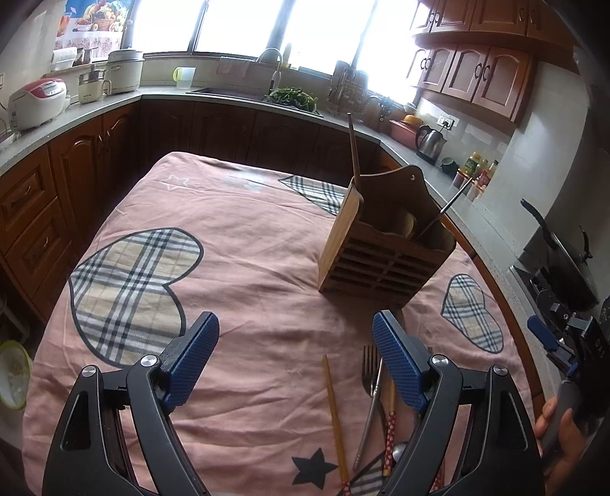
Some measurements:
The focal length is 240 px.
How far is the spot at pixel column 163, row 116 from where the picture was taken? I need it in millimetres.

1020 mm

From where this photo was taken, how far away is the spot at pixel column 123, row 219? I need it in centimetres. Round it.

29 cm

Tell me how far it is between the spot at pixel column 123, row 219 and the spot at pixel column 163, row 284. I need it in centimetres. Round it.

15 cm

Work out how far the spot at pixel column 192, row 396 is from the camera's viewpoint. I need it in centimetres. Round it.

16 cm

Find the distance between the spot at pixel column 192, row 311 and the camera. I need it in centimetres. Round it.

23 cm

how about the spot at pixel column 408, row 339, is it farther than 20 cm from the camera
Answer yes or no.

no

